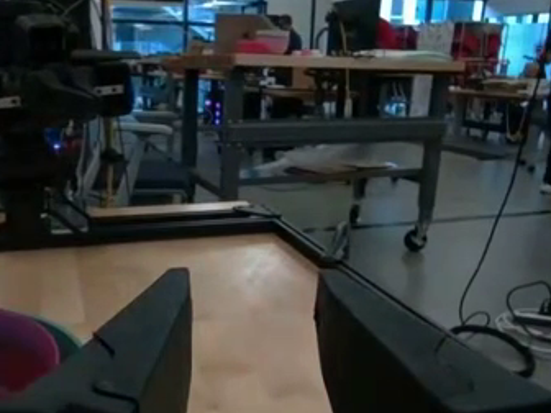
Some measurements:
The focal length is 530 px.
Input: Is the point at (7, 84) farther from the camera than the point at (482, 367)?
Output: Yes.
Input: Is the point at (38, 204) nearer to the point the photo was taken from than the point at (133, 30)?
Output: Yes.
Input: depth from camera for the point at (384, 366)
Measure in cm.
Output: 7.2 centimetres.
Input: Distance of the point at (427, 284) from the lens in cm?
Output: 268.4 centimetres.
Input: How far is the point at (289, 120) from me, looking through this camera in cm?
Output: 229.0 centimetres.
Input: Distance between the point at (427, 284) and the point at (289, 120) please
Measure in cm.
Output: 106.6 centimetres.
